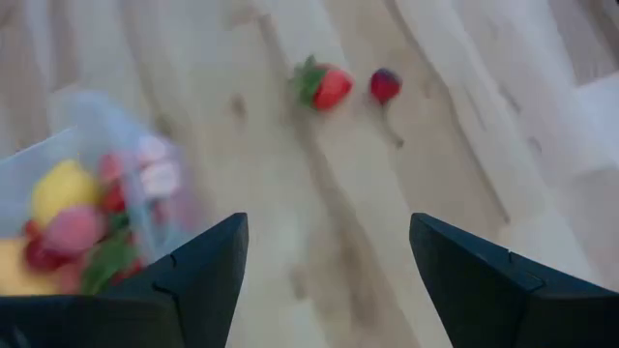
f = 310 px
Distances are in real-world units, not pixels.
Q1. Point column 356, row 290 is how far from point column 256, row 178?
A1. 10.8 centimetres

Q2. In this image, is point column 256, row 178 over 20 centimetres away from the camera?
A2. yep

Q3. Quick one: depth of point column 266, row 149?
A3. 24.3 centimetres

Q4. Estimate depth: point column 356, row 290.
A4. 21.6 centimetres

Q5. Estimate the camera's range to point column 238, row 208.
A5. 23.9 centimetres

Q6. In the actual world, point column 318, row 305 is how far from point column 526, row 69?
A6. 22.1 centimetres

